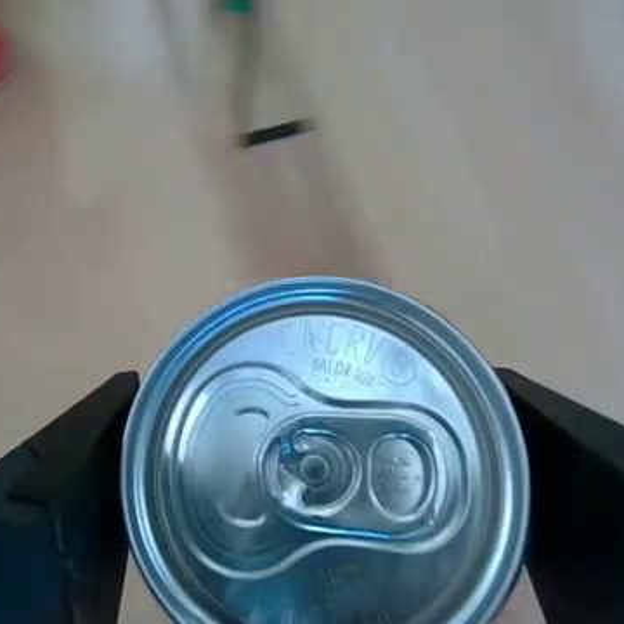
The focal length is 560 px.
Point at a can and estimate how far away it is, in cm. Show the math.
Pixel: (328, 491)
Edge pixels: (123, 449), (524, 449)
Size in pixels = 524 - 123 = 401 px
Real size ≈ 5.3 cm
Depth = focal length * real size / size in pixels = 560 * 5.3 / 401 = 7.4 cm
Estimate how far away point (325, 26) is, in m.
0.478
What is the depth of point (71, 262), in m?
0.392
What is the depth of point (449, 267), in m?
0.408
